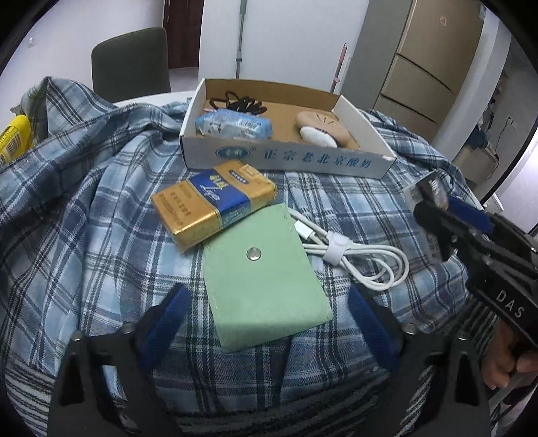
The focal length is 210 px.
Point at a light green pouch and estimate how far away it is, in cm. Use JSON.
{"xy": [271, 298], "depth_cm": 12.0}
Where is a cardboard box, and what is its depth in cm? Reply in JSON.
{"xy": [367, 157], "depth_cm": 20.3}
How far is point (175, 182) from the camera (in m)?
0.180
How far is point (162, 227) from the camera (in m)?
0.152
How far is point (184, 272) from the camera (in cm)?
13.4
